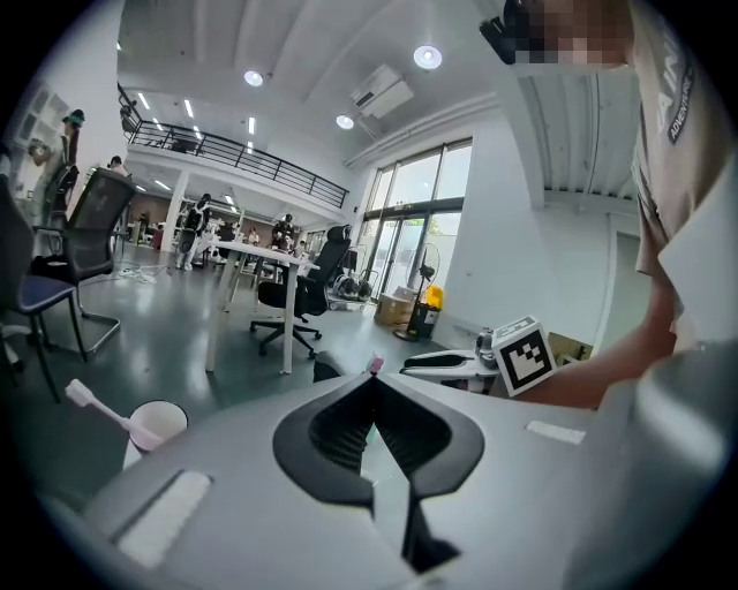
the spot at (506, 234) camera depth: 83.0 inches
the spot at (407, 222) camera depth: 159.4 inches
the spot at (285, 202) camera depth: 184.2 inches
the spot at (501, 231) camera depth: 85.7 inches
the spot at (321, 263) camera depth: 59.0 inches
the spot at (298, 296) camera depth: 46.7 inches
